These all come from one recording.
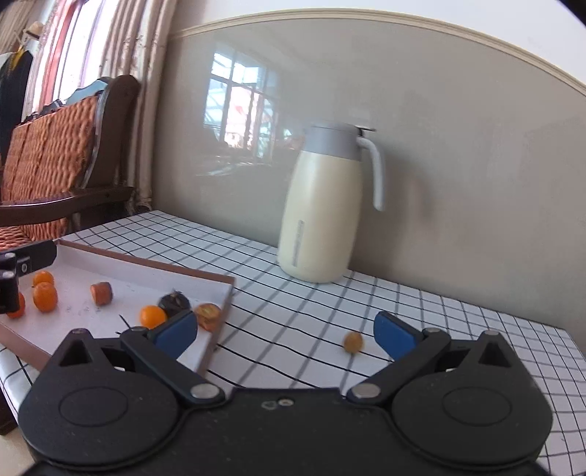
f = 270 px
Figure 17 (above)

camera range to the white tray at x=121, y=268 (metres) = 0.37
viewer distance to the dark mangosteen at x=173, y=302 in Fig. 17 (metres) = 0.32
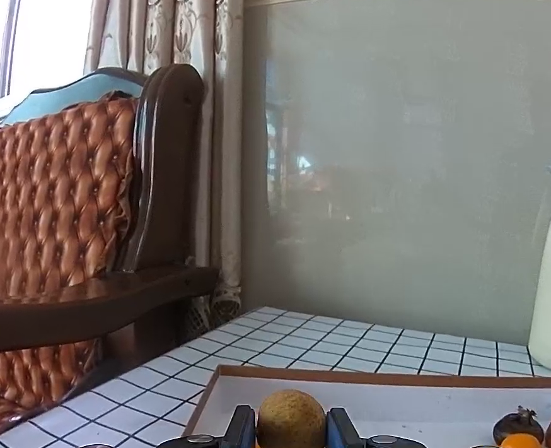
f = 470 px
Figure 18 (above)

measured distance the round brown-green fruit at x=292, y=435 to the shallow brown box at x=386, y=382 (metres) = 0.29
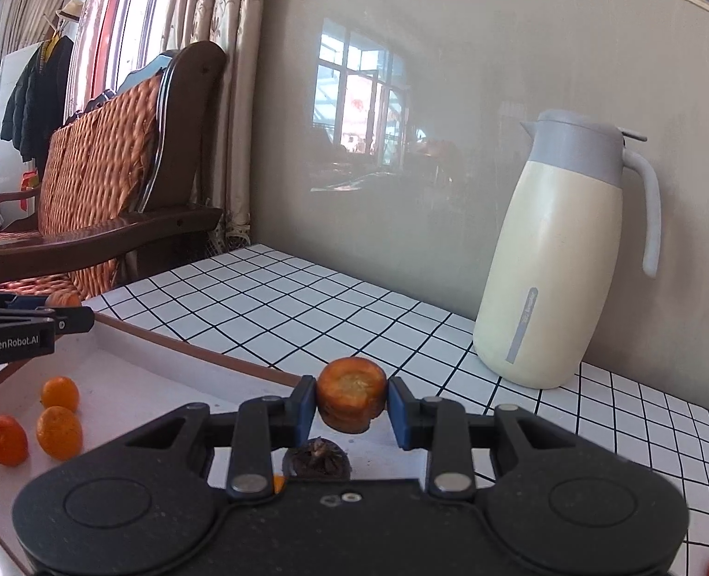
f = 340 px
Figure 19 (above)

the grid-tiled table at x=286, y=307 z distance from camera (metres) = 0.43
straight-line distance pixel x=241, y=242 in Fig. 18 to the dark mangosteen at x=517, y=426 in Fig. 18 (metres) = 0.59
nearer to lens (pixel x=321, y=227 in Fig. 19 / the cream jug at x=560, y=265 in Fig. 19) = cream jug at x=560, y=265 in Fig. 19
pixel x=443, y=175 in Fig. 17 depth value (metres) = 0.47
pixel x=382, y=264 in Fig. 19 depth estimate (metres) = 0.56
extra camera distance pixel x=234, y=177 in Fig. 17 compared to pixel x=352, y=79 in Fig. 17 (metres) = 0.17
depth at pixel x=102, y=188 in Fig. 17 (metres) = 0.63
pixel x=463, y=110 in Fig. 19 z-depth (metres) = 0.42
